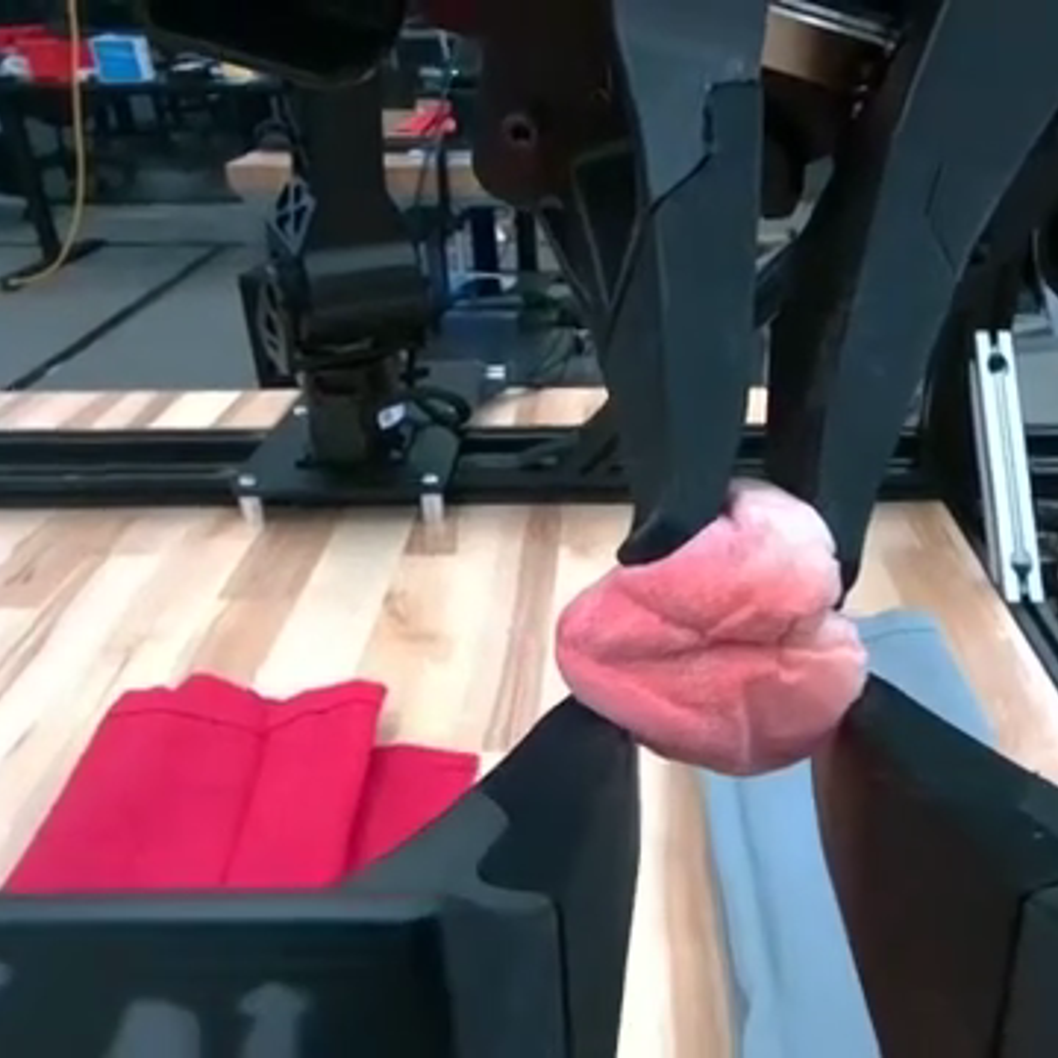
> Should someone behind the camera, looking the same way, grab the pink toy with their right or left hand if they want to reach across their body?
left
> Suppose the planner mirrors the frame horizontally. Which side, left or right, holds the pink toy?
left
